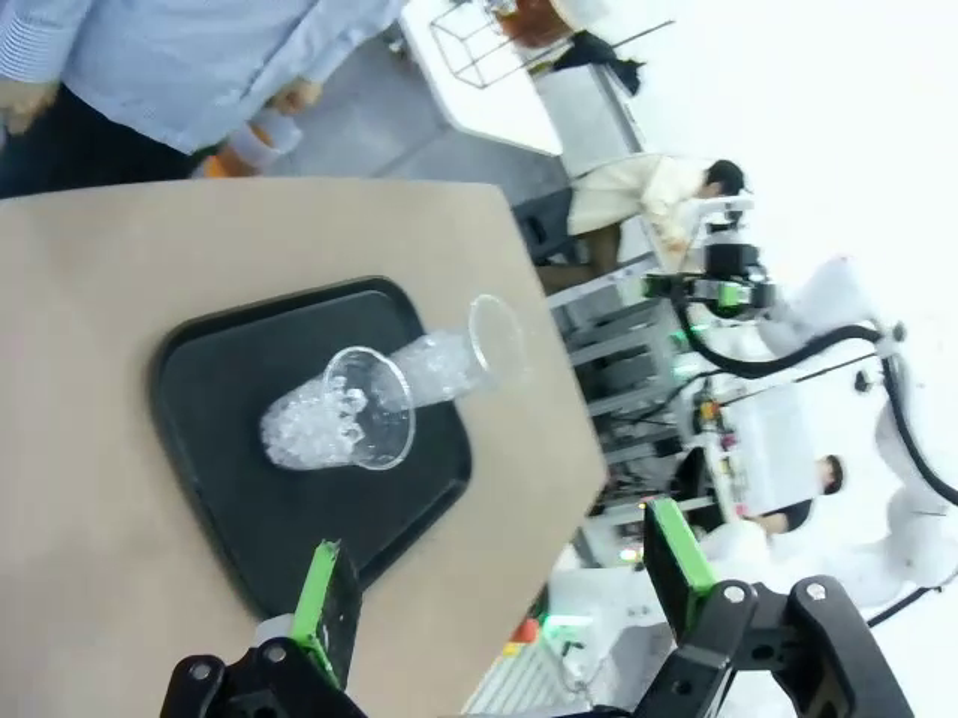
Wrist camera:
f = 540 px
- Before I do anything, I need to know how wide the cup at <331, 422> is. Measure in inches.
- 3in
- The length of the cup at <331, 422> is what (inches)?
- 5in
- Range to the cup at <331, 422> (inches)?
- 14in
